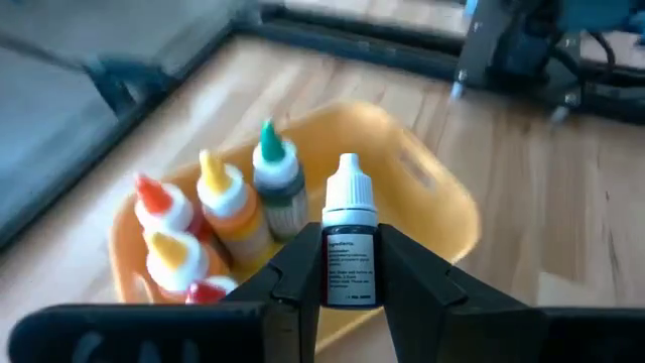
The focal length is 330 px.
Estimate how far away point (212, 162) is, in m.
0.18
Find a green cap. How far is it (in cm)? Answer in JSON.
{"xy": [269, 139], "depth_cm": 19.1}
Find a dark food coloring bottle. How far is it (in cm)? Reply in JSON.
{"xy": [350, 291], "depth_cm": 8.9}
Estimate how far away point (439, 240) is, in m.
0.23
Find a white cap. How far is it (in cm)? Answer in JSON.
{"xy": [350, 208], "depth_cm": 10.0}
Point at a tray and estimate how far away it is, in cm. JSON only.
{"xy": [424, 201], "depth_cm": 24.3}
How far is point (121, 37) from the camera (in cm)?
222.9
